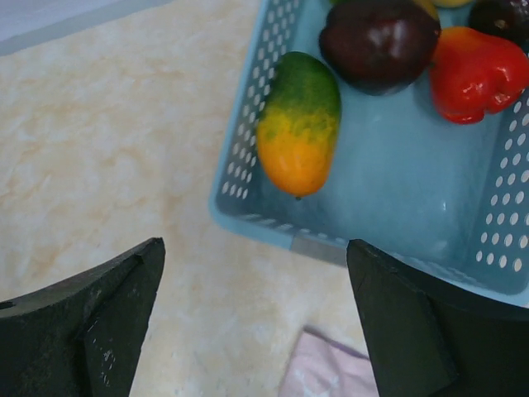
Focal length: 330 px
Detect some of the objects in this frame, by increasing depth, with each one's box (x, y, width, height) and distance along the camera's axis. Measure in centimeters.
1. red bell pepper: [429, 26, 100, 98]; 22.7 cm
2. dark purple eggplant: [319, 0, 122, 95]; 22.9 cm
3. yellow fruit: [256, 52, 85, 146]; 23.7 cm
4. blue plastic basket: [210, 0, 319, 306]; 27.0 cm
5. pink cloth: [279, 332, 100, 65]; 27.4 cm

